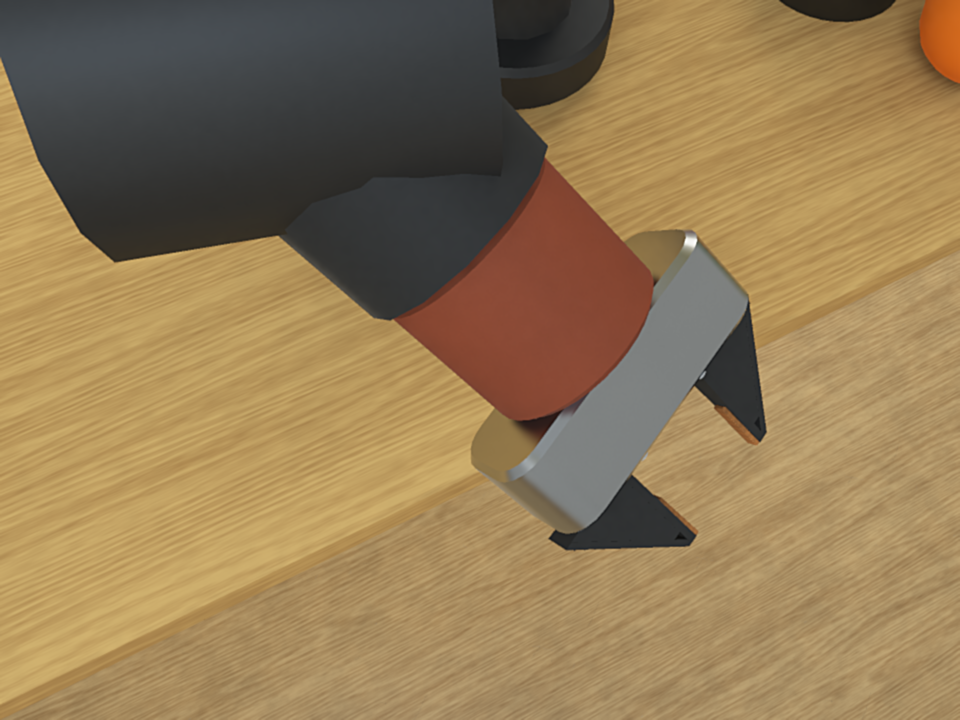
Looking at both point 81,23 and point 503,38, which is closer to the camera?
point 81,23

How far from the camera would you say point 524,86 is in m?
0.489

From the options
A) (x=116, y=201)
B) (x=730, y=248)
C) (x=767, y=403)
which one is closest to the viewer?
(x=116, y=201)

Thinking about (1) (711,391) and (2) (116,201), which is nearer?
(2) (116,201)

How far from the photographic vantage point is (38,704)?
1184 millimetres

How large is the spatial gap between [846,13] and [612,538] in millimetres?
442

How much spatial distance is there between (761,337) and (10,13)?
15.35 inches

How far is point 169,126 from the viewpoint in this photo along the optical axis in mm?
181

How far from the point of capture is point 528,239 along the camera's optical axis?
221 mm

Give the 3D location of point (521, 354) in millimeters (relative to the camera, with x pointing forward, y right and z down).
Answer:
(233, 12, -2)

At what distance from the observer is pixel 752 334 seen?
29.3cm

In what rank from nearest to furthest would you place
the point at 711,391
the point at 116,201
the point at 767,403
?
1. the point at 116,201
2. the point at 711,391
3. the point at 767,403

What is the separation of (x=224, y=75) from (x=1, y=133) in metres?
0.407

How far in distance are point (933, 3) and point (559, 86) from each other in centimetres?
23.4

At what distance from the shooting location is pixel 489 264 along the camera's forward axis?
219 mm

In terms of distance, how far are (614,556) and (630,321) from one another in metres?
1.108

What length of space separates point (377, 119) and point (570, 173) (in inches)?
12.52

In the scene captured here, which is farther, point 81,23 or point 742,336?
point 742,336

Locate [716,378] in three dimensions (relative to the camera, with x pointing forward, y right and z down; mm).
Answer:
(288, 85, 7)

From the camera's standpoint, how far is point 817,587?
126.7 cm

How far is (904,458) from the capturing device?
4.453 feet

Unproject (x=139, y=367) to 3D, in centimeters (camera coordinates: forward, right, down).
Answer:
(43.5, -18.4, 0.4)

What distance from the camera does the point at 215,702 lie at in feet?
3.898
